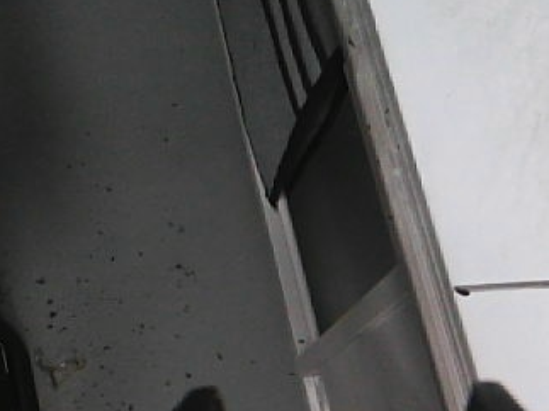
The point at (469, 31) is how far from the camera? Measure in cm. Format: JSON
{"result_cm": 38.0}
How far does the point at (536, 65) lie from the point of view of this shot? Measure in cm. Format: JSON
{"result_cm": 35.7}
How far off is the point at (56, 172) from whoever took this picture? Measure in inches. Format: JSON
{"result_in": 49.3}
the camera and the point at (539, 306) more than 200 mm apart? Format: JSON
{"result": true}
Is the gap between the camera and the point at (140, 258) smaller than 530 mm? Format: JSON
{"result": false}
